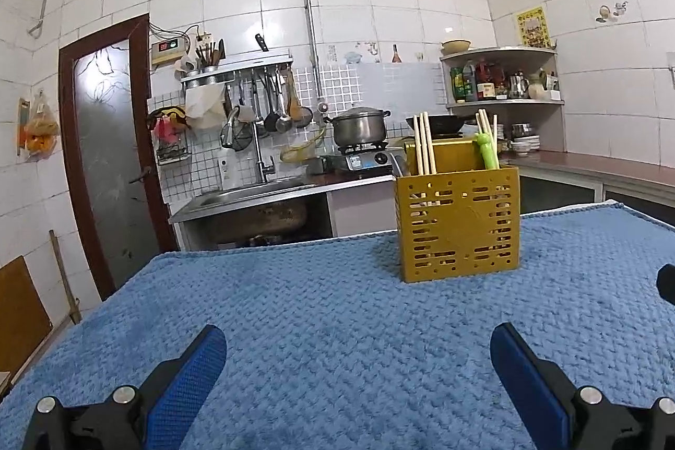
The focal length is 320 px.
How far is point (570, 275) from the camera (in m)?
0.334
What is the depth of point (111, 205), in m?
1.471
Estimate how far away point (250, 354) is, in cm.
28.6
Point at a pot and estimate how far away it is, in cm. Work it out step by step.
Location: (360, 125)
Opposite edges: (356, 107), (361, 145)
Span in the image = sqrt((361 - 356)**2 + (145 - 107)**2) = 38 px
Physical span ~ 17.3 cm
Depth = focal length * physical span / span in the image = 320 * 17.3 / 38 = 145.7 cm
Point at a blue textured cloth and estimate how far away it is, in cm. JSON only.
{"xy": [357, 443], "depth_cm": 18.0}
